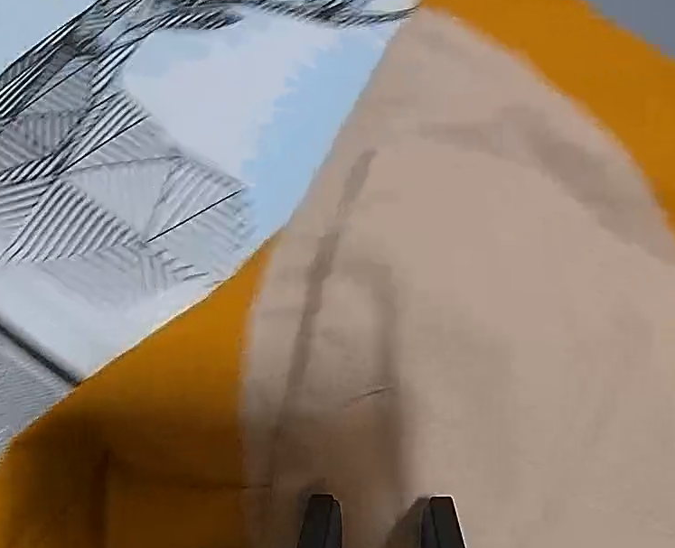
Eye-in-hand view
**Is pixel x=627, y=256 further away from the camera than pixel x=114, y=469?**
yep

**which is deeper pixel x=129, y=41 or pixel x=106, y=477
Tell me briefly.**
Pixel x=129, y=41.

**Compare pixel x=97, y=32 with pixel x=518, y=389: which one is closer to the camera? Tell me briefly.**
Pixel x=518, y=389, it seems.

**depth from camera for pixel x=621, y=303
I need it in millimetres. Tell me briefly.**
Roughly 155 millimeters from the viewpoint.

